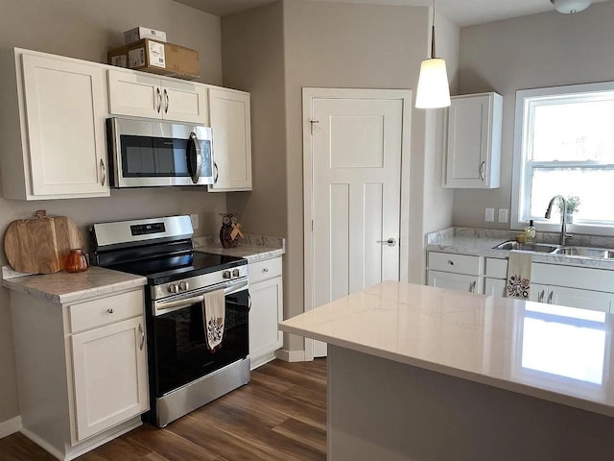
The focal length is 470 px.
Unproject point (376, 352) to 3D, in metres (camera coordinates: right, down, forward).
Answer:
(0.23, 0.41, 1.55)

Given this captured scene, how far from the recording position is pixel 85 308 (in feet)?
7.89

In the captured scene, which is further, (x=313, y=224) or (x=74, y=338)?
(x=313, y=224)

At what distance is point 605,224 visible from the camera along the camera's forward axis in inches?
147

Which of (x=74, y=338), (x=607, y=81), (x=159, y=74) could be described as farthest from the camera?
(x=607, y=81)

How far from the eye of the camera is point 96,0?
9.73 feet

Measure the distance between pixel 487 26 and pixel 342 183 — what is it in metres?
1.94

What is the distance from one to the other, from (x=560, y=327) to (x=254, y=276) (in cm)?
215

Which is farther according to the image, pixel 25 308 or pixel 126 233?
pixel 126 233

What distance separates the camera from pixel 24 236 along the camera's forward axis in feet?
8.70

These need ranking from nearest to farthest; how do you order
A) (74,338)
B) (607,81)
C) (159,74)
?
(74,338)
(159,74)
(607,81)

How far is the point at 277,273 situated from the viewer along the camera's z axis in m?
3.64

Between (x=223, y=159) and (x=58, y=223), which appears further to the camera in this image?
(x=223, y=159)

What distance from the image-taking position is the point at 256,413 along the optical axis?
9.73ft

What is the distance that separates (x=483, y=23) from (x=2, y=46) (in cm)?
360

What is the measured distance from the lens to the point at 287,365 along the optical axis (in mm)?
3684

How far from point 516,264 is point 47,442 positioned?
326 cm

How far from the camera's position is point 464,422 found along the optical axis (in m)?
1.63

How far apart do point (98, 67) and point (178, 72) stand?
1.65 feet

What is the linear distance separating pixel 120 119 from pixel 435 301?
2036mm

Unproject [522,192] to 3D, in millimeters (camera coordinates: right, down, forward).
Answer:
(1885, -332, 4086)

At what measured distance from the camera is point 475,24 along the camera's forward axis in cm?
407

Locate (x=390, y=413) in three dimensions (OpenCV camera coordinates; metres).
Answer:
(0.32, 0.70, 1.79)
